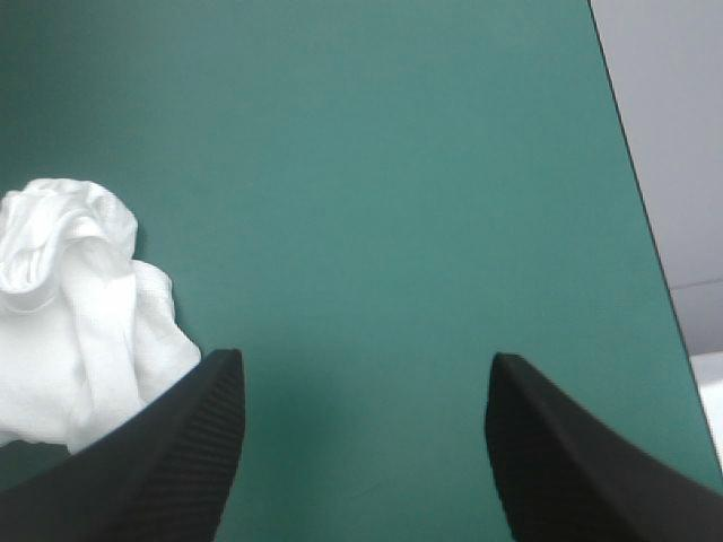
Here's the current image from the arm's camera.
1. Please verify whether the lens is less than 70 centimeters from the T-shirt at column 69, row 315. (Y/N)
Y
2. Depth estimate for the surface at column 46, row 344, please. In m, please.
Depth: 0.308 meters.
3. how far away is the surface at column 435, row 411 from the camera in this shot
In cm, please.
Depth: 33.9 centimeters.
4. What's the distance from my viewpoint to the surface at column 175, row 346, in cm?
Estimated at 32.3 centimeters.
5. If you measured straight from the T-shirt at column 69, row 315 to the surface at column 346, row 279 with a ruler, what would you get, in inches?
It comes to 6.2 inches.
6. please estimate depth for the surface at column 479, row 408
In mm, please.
Maybe 343 millimeters.
